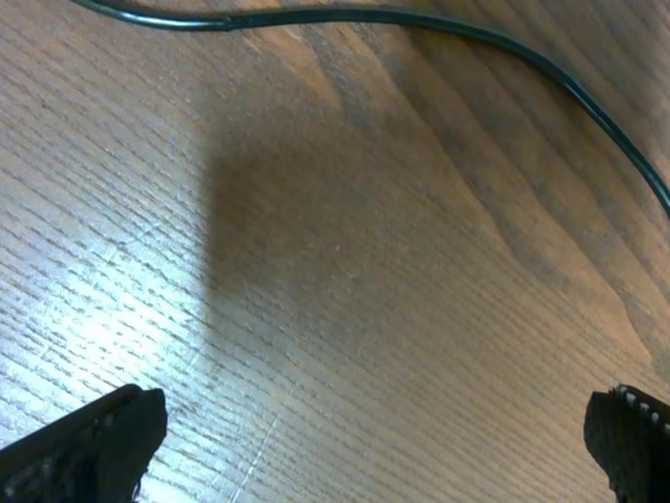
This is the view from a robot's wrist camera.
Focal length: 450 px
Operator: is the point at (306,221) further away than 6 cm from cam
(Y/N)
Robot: Y
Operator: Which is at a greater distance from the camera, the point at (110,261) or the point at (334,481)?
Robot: point at (334,481)
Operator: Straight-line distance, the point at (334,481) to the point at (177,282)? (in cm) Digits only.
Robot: 9.2
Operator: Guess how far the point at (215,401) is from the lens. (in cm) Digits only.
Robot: 15.7
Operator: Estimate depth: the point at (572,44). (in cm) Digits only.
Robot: 14.8
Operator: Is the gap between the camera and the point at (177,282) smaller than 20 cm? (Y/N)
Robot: Y
